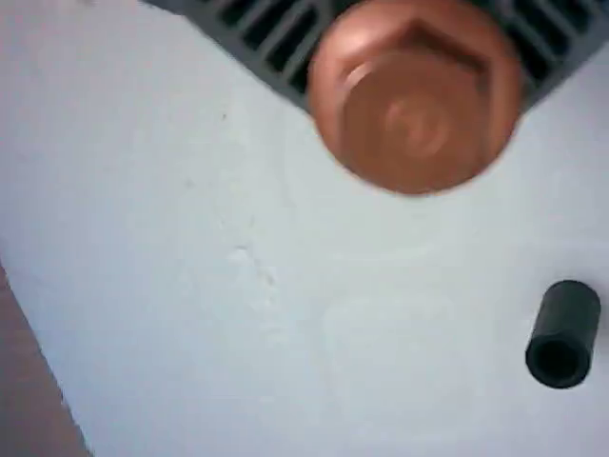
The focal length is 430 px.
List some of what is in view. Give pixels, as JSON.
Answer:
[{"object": "loose black sleeve", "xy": [560, 333]}]

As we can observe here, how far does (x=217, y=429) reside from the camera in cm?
21.6
